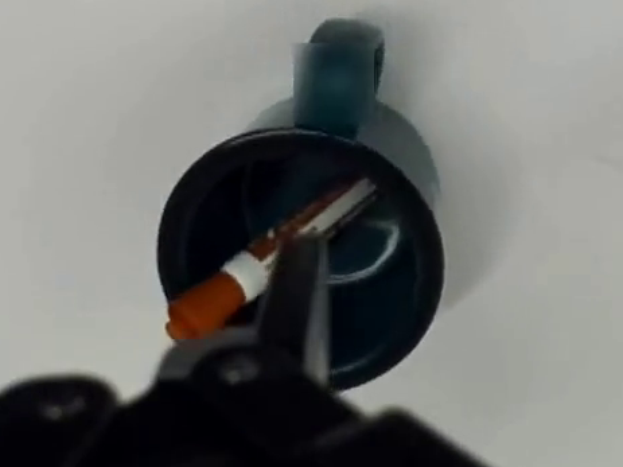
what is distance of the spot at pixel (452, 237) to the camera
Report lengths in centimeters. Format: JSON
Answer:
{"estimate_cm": 44.5}
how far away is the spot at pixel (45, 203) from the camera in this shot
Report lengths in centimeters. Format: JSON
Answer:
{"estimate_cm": 46.9}
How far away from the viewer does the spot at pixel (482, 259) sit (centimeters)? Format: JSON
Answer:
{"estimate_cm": 44.7}
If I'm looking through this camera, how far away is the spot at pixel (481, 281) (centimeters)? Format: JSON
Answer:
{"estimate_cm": 45.1}
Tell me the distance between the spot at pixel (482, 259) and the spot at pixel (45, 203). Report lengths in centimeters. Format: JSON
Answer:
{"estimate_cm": 20.3}
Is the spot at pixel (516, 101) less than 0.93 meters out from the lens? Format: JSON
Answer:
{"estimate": true}
